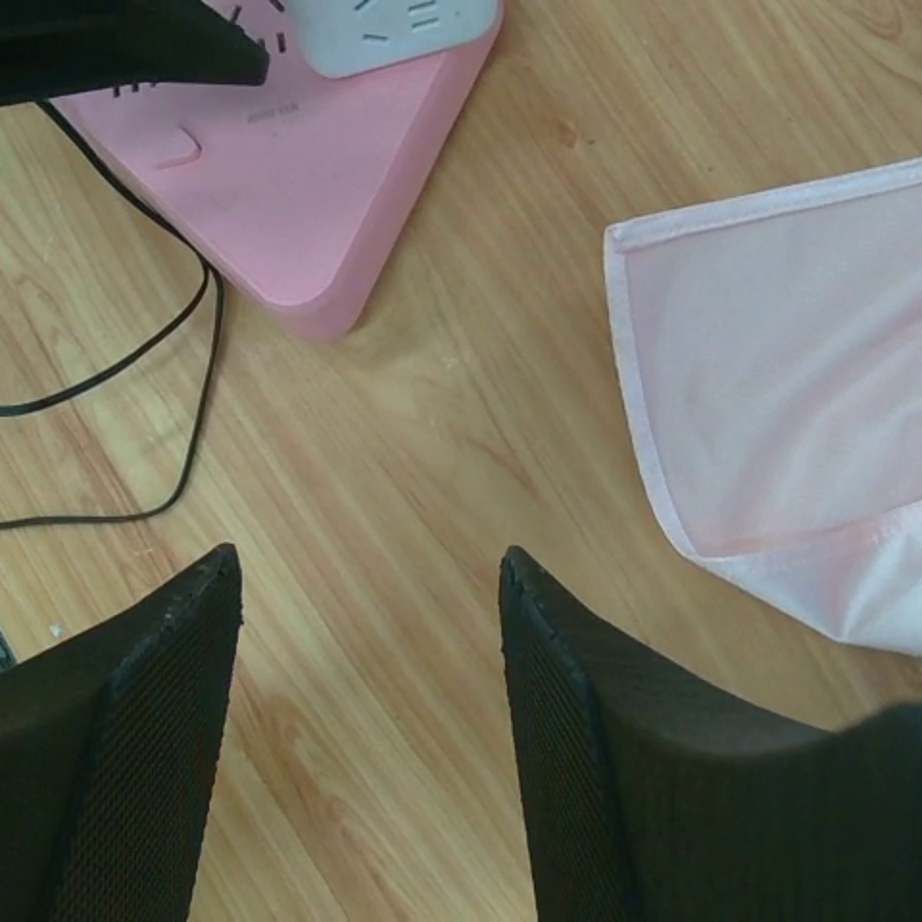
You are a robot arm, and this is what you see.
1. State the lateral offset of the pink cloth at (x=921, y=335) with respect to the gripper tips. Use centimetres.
Right 16.5cm
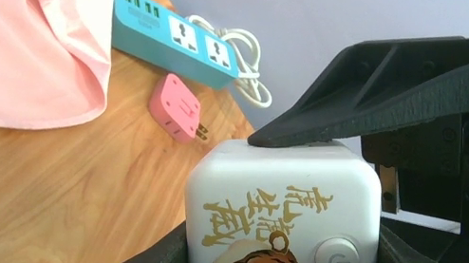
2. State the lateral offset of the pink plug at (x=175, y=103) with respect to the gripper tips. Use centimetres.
Left 11.7cm
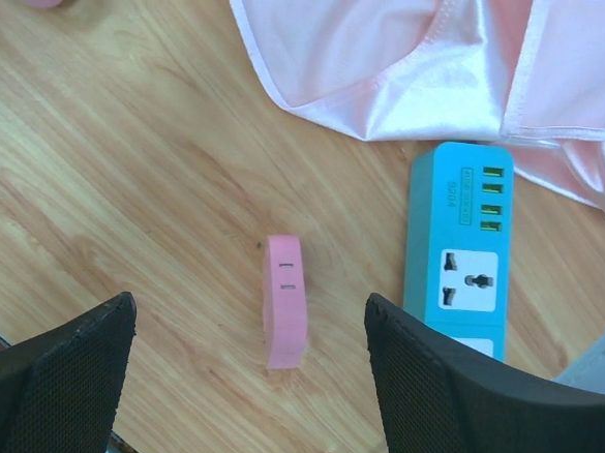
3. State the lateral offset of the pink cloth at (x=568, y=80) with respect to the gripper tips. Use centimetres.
Right 16.4cm
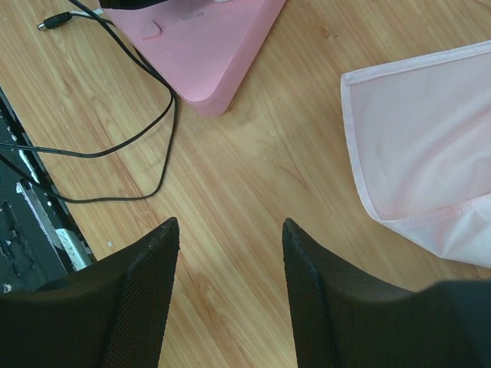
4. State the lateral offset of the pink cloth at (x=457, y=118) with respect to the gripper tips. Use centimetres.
Right 15.4cm
